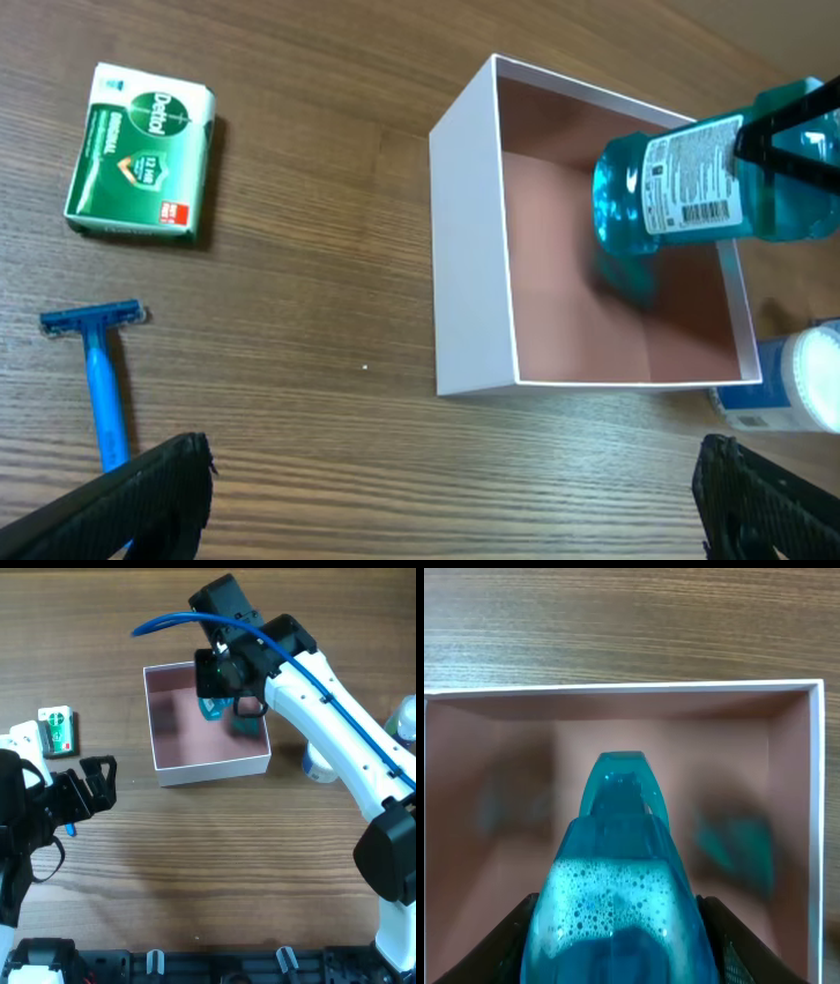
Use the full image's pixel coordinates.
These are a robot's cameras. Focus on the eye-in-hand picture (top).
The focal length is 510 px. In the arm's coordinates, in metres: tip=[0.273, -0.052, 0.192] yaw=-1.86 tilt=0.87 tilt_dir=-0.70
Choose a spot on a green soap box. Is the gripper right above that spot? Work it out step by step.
Green soap box: at (140, 151)
Spot straight below the gripper: (288, 448)
Offset right in the image ≈ -0.093 m
Offset up in the image ≈ 0.141 m
Image right, in the arm's axes = (cos(yaw), sin(yaw)) = (cos(-1.86), sin(-1.86)) = (-0.285, -0.958)
Image up, in the arm's axes = (-sin(yaw), cos(yaw)) = (0.958, -0.285)
Move = offset right · image right + offset up · image up = -0.093 · (-0.285, -0.958) + 0.141 · (0.958, -0.285) = (0.162, 0.049) m
New position = tip + move = (0.273, -0.052) + (0.162, 0.049) = (0.435, -0.003) m
Distance to move = √(0.162² + 0.049²) = 0.169 m
Lined up (within 0.02 m)? 0.169 ≥ 0.02, so no
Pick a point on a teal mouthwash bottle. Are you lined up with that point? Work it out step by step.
Teal mouthwash bottle: at (719, 163)
Spot straight below the gripper: (288, 448)
Offset right in the image ≈ 0.178 m
Offset up in the image ≈ 0.143 m
Image right, in the arm's axes = (cos(yaw), sin(yaw)) = (cos(-1.86), sin(-1.86)) = (-0.285, -0.958)
Image up, in the arm's axes = (-sin(yaw), cos(yaw)) = (0.958, -0.285)
Move = offset right · image right + offset up · image up = 0.178 · (-0.285, -0.958) + 0.143 · (0.958, -0.285) = (0.086, -0.211) m
New position = tip + move = (0.273, -0.052) + (0.086, -0.211) = (0.359, -0.263) m
Distance to move = √(0.086² + (-0.211)²) = 0.228 m
Lined up (within 0.02 m)? 0.228 ≥ 0.02, so no
